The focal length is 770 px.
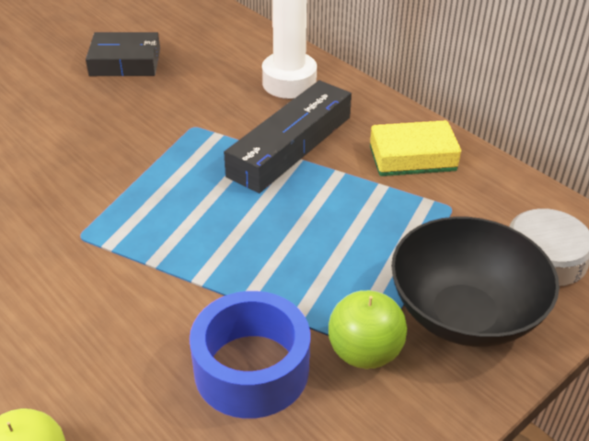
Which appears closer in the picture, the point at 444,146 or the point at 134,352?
the point at 134,352

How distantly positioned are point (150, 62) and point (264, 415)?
0.56 meters

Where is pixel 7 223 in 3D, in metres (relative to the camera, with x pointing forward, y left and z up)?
(0.822, 0.304, -0.003)

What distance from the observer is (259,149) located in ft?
2.80

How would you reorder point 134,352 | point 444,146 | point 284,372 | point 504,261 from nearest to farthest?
1. point 284,372
2. point 134,352
3. point 504,261
4. point 444,146

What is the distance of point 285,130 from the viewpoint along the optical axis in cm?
88.0

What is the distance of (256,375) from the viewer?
619 millimetres

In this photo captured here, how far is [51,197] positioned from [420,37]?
670mm

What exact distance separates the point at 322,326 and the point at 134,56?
19.88 inches

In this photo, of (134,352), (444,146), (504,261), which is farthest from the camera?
(444,146)

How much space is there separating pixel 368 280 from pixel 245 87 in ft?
1.25

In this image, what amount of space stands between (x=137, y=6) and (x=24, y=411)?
76.9cm

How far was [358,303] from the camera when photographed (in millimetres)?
654

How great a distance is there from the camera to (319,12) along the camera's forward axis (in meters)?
1.41

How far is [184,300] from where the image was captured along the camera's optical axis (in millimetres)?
742

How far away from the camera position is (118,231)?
31.91 inches

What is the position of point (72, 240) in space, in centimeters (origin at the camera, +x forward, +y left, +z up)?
(80.4, 23.1, -2.1)

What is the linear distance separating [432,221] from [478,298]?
86 millimetres

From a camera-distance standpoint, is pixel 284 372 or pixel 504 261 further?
pixel 504 261

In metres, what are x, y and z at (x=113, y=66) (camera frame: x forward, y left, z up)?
(1.030, 0.241, 0.206)

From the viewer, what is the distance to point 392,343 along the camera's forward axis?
2.117 ft

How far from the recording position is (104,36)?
3.498ft
